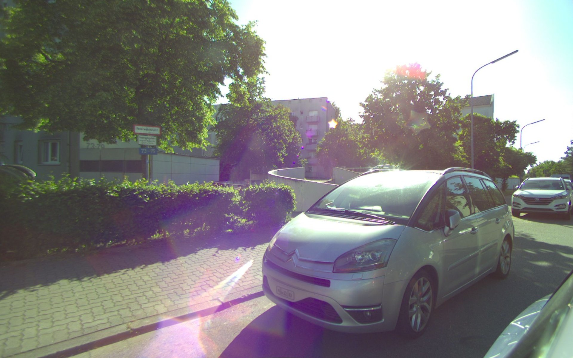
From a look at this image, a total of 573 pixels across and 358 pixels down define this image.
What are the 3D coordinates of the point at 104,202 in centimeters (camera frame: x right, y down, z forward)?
(-328, 48, 545)

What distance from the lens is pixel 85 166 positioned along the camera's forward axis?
1504 centimetres

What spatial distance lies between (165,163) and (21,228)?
10.0 m

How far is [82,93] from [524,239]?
11.7m

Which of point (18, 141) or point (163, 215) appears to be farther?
point (18, 141)

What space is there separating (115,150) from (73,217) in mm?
10112

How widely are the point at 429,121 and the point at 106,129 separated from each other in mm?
12375

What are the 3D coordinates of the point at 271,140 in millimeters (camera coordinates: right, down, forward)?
(-1112, -3222, 28399)

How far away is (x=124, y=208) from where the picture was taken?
5.54m

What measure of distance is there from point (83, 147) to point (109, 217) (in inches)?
463

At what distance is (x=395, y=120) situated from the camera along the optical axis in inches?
551

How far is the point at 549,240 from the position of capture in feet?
23.6

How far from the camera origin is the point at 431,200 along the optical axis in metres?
3.32

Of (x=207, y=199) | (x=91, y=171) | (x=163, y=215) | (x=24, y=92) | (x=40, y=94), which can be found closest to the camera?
(x=163, y=215)

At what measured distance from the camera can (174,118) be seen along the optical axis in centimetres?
894

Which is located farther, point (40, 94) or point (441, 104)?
point (441, 104)

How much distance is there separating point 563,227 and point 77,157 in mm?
19879

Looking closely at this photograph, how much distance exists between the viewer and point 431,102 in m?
16.1

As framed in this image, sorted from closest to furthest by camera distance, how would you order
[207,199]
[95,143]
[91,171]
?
1. [207,199]
2. [91,171]
3. [95,143]

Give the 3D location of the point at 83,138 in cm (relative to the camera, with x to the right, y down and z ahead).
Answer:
(-582, -104, 866)

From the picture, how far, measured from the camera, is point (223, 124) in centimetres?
2607

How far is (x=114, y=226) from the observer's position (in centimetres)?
551
